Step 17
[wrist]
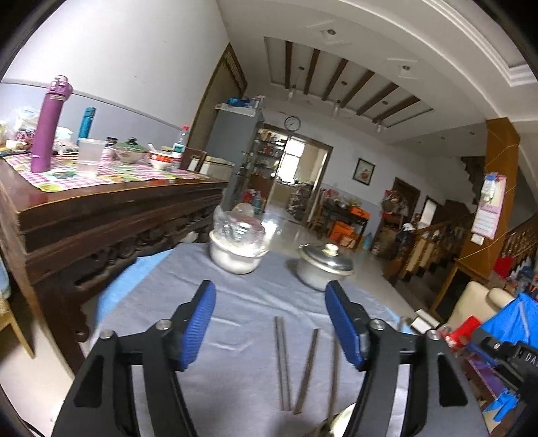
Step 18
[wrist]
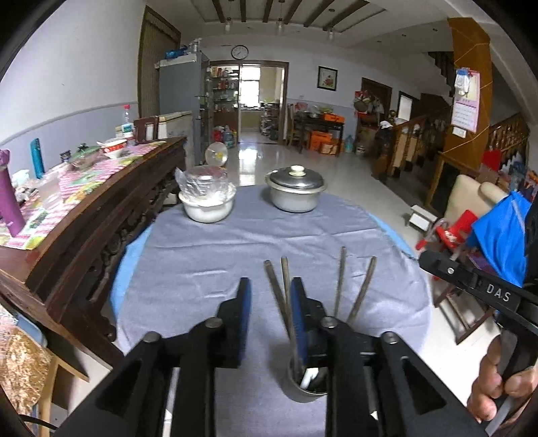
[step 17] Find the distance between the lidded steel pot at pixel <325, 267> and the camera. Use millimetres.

Somewhere near 624 mm.

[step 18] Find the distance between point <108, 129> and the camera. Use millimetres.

1344 mm.

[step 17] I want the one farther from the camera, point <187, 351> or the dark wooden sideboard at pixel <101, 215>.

I think the dark wooden sideboard at pixel <101, 215>.

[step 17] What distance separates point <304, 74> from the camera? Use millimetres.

2818 mm or so.

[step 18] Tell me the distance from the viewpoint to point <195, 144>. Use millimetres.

It's roughly 2601 mm from the lens.

